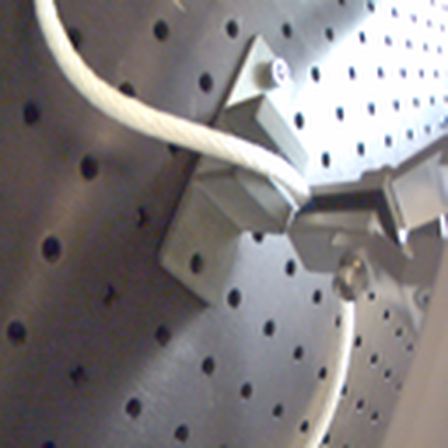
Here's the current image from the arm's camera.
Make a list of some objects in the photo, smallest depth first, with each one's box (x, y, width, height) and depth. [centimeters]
1. white rope cable: [35, 0, 273, 206]; 11.4 cm
2. gray metal bracket: [161, 38, 147, 266]; 14.5 cm
3. metal bolt: [270, 56, 20, 32]; 15.9 cm

